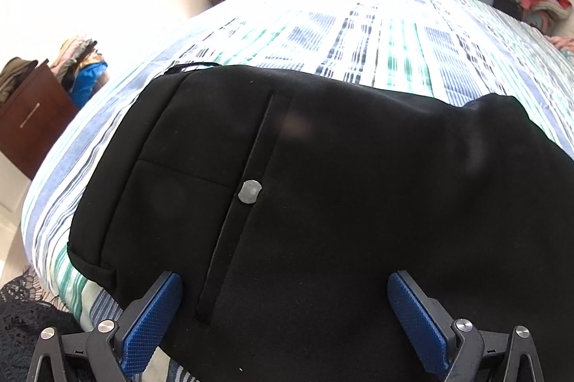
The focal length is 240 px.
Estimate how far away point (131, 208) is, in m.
0.11
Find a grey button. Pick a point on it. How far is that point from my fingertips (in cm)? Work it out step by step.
Where the fingertips would meet: pixel (283, 268), depth ~ 13.1 cm
Grey button: pixel (249, 191), depth ~ 10.9 cm
Forward = object depth - fingertip depth = 10.9 - 13.1 = -2.2 cm
Right of the fingertips ~ -1.5 cm
Down from the fingertips ~ -4.1 cm
Distance = sqrt(forward**2 + right**2 + down**2) = sqrt((-2.2)**2 + (-1.5)**2 + (-4.1)**2) = 4.9 cm
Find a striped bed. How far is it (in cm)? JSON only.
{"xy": [386, 46], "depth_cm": 24.9}
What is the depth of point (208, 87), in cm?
13.0
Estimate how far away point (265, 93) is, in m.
0.13
